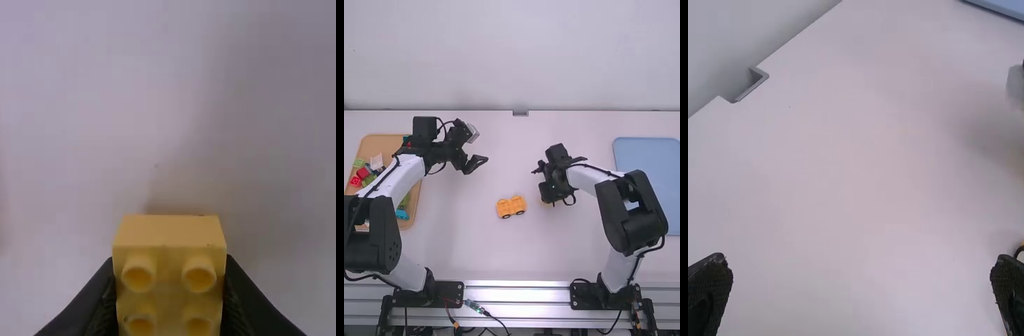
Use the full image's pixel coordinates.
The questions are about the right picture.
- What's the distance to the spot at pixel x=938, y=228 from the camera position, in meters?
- The depth is 0.269 meters.
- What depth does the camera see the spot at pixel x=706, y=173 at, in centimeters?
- Somewhere near 29.9 centimeters.
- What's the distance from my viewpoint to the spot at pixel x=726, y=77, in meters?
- That's 0.384 meters.
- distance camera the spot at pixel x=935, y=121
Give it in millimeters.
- 336 millimeters.
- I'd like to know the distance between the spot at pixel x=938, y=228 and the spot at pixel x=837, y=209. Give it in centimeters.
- I'd say 10.2 centimeters.
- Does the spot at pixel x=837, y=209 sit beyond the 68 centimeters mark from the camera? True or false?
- false
